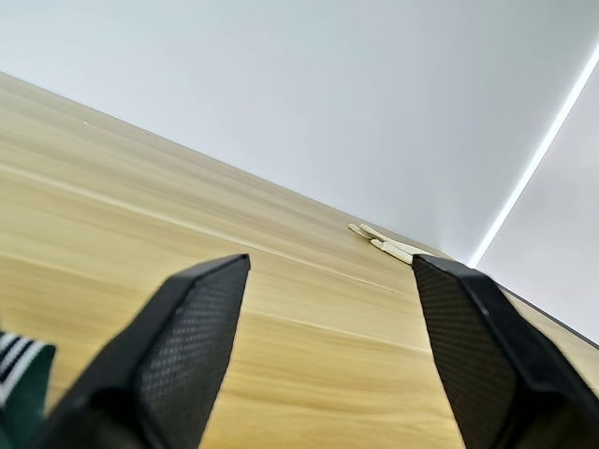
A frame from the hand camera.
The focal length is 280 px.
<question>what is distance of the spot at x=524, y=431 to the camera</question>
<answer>I'd estimate 0.052 metres.</answer>
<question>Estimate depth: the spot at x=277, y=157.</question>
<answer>It's 0.653 metres away.</answer>
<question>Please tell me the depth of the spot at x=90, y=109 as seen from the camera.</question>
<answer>The depth is 0.515 metres.</answer>
